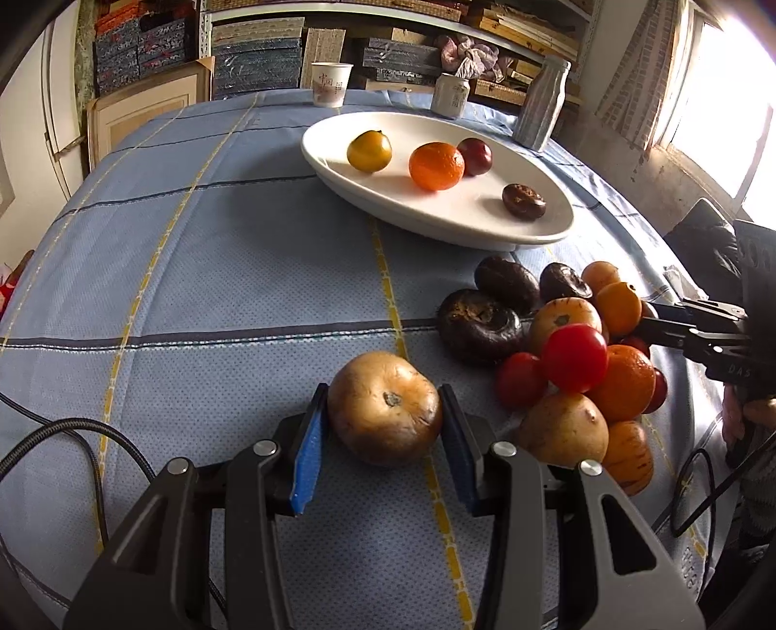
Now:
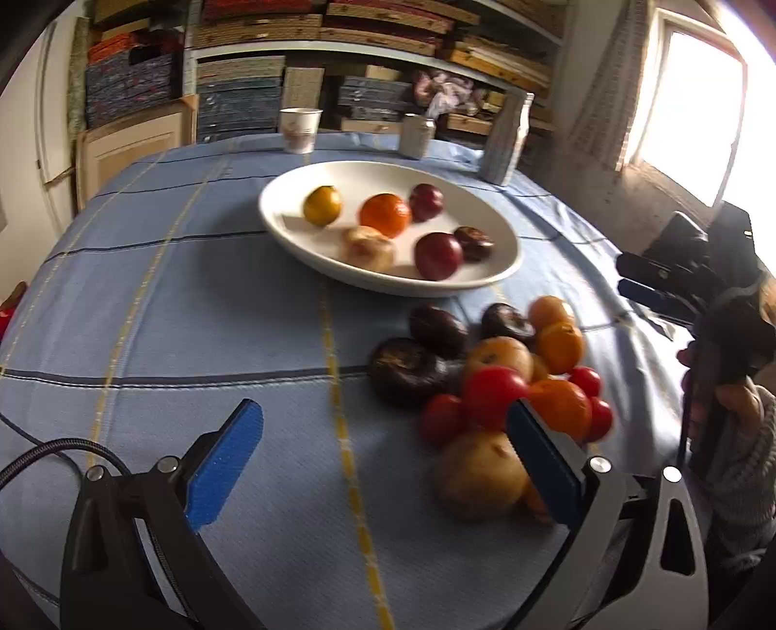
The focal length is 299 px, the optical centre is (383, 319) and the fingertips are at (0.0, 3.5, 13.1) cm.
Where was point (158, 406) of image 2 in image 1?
[187, 368]
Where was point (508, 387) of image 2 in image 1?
[593, 347]
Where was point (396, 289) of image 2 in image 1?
[464, 238]
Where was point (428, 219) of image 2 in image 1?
[477, 175]
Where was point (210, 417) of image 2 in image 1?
[253, 378]
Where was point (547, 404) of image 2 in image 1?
[622, 369]
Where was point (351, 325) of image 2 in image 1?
[412, 275]
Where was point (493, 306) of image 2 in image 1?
[553, 266]
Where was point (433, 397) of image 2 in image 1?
[512, 355]
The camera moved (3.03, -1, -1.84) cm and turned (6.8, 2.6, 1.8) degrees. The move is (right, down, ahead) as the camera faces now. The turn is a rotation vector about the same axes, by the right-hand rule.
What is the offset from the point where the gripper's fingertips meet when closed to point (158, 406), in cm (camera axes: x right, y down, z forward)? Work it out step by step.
In image 1: (187, 368)
Lens distortion: too large to triangulate
Estimated depth ≈ 13.2 cm
Right of the camera ≈ -13.1 cm
Down from the camera ≈ 5.1 cm
Offset = (right, down, depth) − fingertips = (-13.1, 5.1, 13.2) − (0.0, 3.5, 13.1) = (-13.1, 1.6, 0.1) cm
Between the fingers? no
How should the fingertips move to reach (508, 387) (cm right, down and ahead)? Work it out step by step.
In image 1: (593, 347)
Lens distortion: too large to triangulate
Estimated depth ≈ 12.1 cm
Right of the camera ≈ 5.5 cm
Down from the camera ≈ 3.0 cm
Offset = (right, down, depth) − fingertips = (5.5, 3.0, 12.1) − (0.0, 3.5, 13.1) = (5.5, -0.5, -1.0) cm
Between the fingers? no
